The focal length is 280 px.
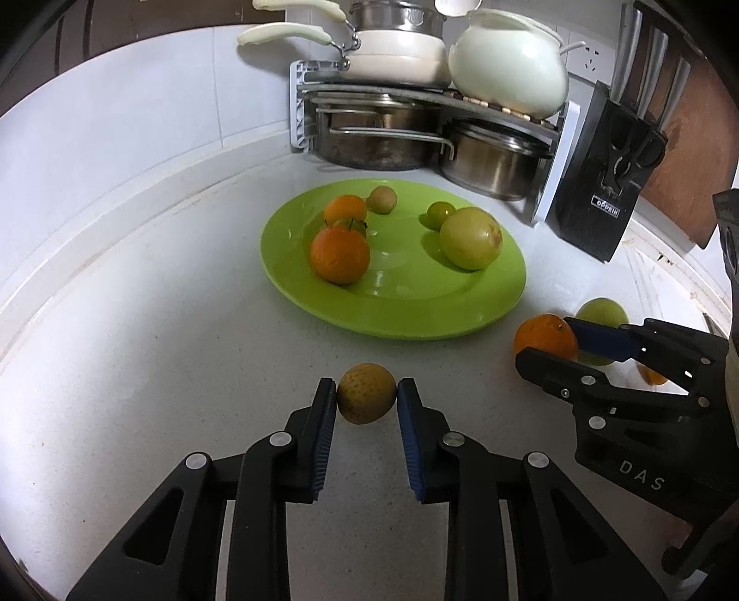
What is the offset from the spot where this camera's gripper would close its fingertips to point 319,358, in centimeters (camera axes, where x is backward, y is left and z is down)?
(-3.2, 2.7, -0.9)

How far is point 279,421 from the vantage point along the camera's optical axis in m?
0.135

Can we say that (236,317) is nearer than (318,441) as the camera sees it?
No

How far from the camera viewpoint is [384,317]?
0.166 metres

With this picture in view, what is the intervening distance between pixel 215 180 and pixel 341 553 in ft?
1.418

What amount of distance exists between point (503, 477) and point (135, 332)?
0.773 feet

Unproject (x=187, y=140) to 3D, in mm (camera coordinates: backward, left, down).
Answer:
(-272, 239, -232)

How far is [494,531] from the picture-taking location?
0.041m

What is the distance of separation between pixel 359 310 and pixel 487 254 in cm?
10.4

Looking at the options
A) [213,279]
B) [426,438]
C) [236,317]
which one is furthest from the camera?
[213,279]

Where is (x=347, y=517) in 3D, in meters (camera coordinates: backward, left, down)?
(-0.105, 0.009, 0.092)

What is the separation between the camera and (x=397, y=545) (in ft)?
0.316

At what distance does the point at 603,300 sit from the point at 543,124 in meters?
0.230

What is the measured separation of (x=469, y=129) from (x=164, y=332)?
1.304 ft

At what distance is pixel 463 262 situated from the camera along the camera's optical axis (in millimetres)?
203

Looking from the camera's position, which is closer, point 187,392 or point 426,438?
point 426,438

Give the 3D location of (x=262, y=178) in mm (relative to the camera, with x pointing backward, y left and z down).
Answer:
(-346, 146, -190)

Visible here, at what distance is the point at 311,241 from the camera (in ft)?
0.744

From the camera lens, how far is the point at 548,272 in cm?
23.8

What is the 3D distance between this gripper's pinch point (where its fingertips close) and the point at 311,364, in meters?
0.043

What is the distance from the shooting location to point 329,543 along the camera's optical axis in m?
0.096

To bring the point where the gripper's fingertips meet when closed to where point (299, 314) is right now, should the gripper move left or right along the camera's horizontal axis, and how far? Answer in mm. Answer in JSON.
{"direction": "left", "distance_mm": 44}

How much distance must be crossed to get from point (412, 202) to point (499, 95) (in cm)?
16.9

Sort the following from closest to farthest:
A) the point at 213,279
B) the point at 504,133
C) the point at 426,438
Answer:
the point at 426,438
the point at 213,279
the point at 504,133

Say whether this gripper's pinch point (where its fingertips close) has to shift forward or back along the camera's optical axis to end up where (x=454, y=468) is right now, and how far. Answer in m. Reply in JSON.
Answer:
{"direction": "back", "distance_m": 0.063}

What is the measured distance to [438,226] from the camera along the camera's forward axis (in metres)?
0.249

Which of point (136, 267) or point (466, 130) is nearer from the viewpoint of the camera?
point (136, 267)
